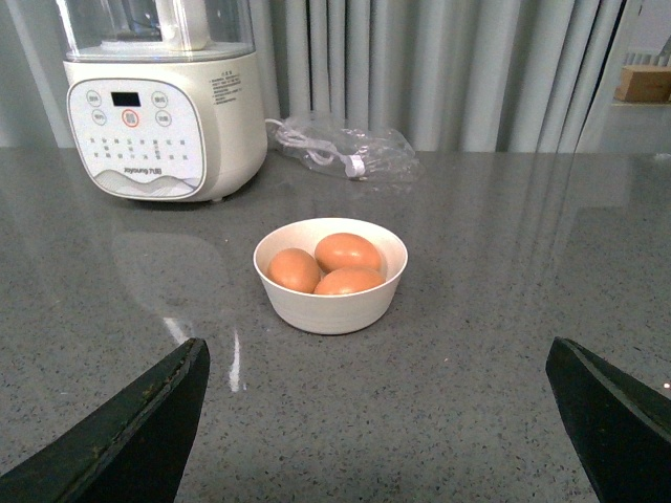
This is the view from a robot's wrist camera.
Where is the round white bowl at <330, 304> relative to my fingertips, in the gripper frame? 13 mm left, then 101 mm down, then 154 mm forward.
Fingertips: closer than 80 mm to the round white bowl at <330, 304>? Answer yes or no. No.
